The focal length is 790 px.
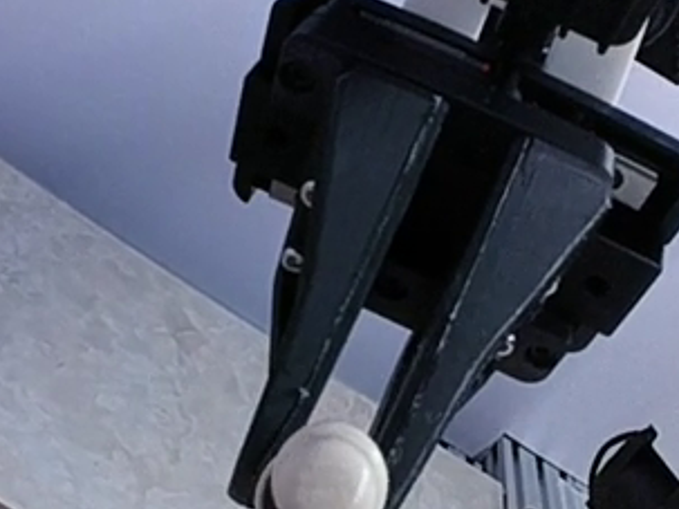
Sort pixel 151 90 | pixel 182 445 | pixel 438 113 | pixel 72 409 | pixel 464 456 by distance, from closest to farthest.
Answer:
pixel 438 113
pixel 72 409
pixel 182 445
pixel 151 90
pixel 464 456

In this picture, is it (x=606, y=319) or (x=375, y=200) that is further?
(x=606, y=319)

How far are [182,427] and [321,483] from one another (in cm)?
39.8

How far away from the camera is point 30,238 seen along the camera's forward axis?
0.551m

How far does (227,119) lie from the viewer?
66.9cm

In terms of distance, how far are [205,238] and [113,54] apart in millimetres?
185

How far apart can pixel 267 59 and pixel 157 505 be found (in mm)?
304

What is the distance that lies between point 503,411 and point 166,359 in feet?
1.153

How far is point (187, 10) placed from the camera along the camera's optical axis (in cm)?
64.6

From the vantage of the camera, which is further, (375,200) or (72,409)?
(72,409)

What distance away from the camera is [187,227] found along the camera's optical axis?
0.706 metres

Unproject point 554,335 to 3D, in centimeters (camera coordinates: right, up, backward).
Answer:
(5.1, -1.9, -18.3)

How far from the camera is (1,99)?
2.266 feet

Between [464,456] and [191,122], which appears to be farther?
[464,456]

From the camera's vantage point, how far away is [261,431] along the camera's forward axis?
122mm

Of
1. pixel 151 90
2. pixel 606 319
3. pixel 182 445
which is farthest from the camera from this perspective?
pixel 151 90

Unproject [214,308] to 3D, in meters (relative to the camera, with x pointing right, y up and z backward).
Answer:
(-0.100, -0.043, -0.626)

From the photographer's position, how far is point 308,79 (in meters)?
0.161

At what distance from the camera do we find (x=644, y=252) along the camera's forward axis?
170 millimetres

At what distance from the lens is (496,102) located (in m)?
0.150

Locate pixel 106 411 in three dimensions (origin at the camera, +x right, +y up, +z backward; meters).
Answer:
(-0.136, -0.092, -0.444)

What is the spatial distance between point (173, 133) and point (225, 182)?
2.49 inches

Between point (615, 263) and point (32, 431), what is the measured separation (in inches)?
13.01
